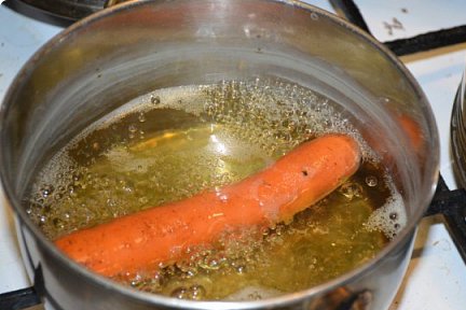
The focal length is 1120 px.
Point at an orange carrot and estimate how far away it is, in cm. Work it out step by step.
Pixel: (215, 210)
Edges: (79, 262), (359, 156)
Size in the image = sqrt((359 - 79)^2 + (262 - 156)^2) = 299 px
Actual size ≈ 13.5 cm
Depth = focal length * actual size / size in the image = 1120 * 13.5 / 299 = 50.6 cm
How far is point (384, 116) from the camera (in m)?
0.530
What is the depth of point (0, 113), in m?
0.439
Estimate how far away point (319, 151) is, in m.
0.531
